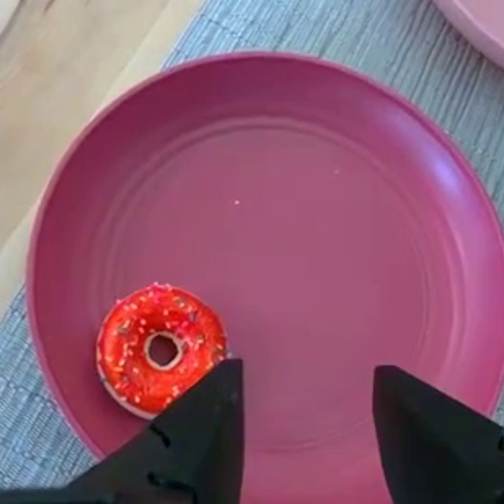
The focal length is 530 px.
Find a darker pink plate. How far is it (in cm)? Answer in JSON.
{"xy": [362, 191], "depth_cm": 26.2}
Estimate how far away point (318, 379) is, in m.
0.24
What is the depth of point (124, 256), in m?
0.23
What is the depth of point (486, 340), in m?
0.24
